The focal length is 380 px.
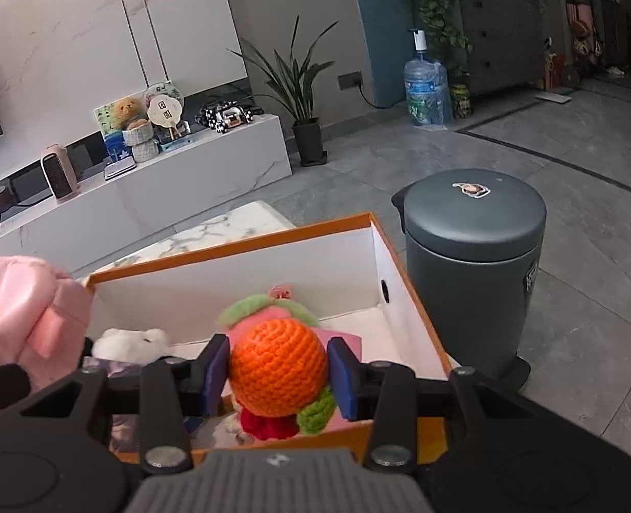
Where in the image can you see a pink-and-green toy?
(266,311)

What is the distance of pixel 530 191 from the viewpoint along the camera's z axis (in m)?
0.577

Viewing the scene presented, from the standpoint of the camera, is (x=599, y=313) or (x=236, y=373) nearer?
(x=236, y=373)

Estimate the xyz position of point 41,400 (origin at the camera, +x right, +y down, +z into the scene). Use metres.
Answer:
(-0.060, 0.033, 0.066)

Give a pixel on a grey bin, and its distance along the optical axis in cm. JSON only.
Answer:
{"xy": [473, 269], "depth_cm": 53.4}

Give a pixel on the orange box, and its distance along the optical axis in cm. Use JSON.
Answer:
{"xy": [409, 298], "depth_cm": 27.0}

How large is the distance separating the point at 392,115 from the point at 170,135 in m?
1.400

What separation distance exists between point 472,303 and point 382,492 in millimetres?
581

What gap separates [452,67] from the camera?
210.4 centimetres

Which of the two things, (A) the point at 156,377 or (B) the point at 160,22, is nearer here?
(A) the point at 156,377

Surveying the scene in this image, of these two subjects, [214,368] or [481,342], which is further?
[481,342]

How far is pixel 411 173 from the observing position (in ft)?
5.451

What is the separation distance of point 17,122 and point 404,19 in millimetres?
2271

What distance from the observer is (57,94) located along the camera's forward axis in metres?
1.340

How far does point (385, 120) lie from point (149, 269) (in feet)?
7.274

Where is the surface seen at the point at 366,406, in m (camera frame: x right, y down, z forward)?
(0.014, 0.039, 0.096)

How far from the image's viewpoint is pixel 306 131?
5.974 feet

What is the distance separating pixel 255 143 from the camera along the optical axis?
66.48 inches

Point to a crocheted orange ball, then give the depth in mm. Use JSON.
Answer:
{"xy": [278, 370], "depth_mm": 117}

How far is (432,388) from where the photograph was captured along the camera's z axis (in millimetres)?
93

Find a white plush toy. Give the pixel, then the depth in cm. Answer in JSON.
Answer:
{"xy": [135, 342], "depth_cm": 28.3}

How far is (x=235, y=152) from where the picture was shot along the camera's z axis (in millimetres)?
1657
